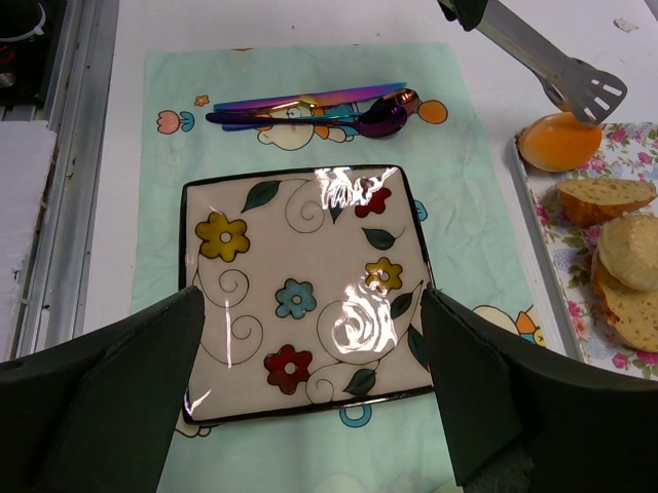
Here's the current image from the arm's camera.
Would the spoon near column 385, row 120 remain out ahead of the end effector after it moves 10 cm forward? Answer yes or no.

yes

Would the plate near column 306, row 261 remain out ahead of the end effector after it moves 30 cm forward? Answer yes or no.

no

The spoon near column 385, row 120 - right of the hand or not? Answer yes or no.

yes

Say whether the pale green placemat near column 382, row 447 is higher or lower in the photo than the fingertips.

lower

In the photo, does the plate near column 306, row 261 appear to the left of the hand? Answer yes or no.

yes

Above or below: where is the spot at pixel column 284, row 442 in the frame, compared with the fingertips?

below

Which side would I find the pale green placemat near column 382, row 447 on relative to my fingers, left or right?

right

